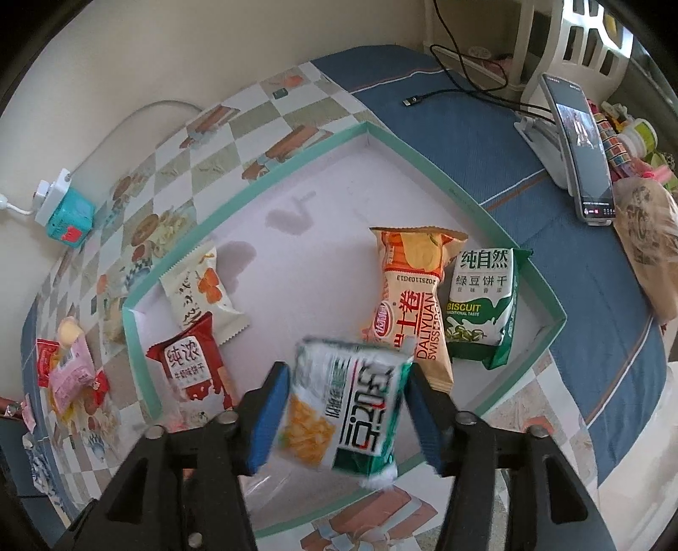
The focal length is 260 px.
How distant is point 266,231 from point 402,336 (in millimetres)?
142

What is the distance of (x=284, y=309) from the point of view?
185mm

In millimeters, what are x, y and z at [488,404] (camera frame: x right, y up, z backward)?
(87, -63, -129)

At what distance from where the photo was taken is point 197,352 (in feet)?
0.488

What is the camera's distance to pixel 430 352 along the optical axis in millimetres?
129

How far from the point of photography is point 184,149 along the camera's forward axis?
27.5cm

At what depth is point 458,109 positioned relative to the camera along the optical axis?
0.225 metres

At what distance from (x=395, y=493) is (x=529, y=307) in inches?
6.33

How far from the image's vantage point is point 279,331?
181mm

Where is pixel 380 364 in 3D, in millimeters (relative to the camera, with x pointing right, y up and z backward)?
(15, -26, -100)

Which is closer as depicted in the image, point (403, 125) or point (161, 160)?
point (403, 125)

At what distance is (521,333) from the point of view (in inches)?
5.98

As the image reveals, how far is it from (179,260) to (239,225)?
0.063 metres

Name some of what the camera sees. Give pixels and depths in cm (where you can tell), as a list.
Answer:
- green bean biscuit packet (483, 305): 13.4 cm
- red biscuit packet (190, 364): 14.7 cm
- green-and-white snack packet (348, 407): 9.6 cm
- orange Swiss roll packet (411, 305): 13.2 cm
- stand (555, 157)

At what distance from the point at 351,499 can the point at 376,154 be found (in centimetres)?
26.9

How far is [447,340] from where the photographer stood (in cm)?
14.4

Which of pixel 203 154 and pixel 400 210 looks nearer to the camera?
pixel 400 210

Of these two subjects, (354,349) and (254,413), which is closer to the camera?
(254,413)
